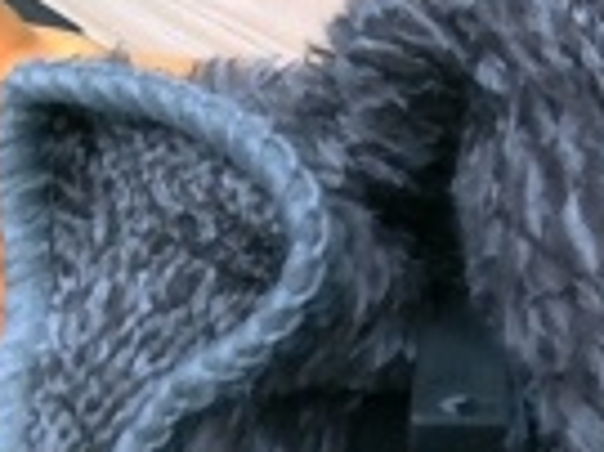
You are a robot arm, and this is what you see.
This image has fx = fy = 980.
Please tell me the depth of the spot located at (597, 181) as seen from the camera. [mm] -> 77 mm
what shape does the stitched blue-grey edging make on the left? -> It curves around in a rounded loop, like the end of a flap.
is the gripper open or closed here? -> can't tell from this view
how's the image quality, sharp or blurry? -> blurry and low-res
